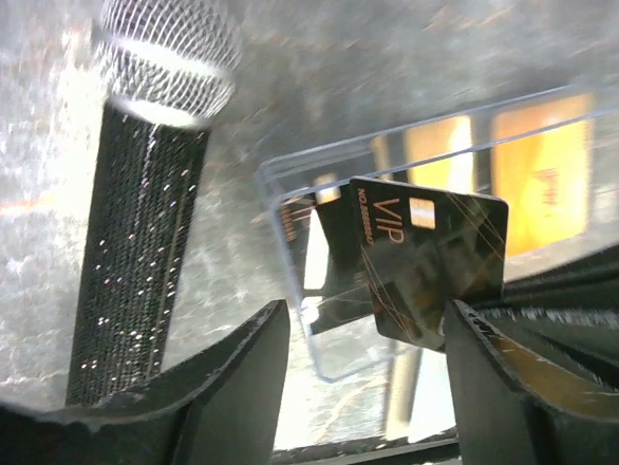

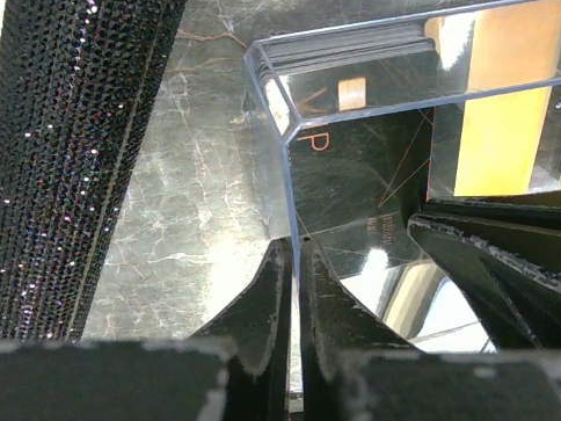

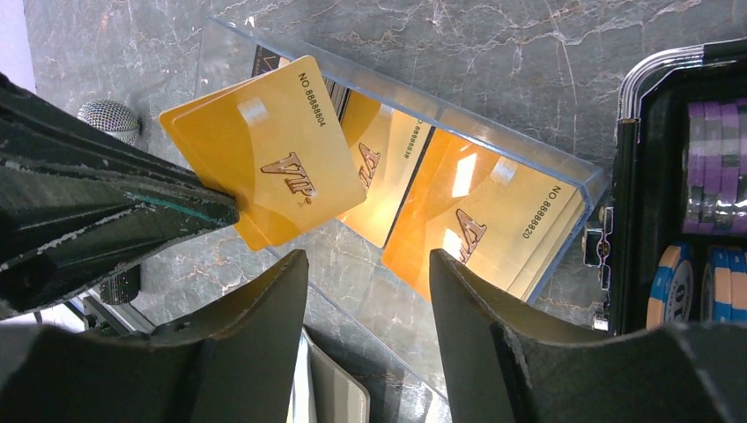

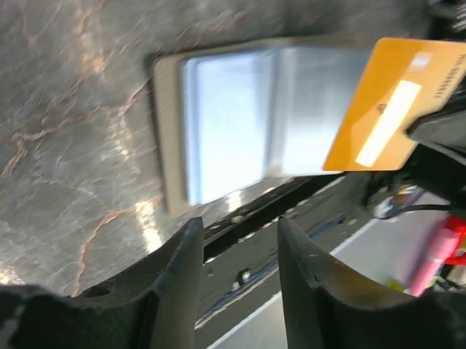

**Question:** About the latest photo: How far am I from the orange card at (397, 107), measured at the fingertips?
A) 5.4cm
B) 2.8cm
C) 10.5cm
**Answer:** C

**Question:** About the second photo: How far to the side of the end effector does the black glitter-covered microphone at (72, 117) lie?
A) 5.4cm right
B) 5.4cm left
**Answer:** B

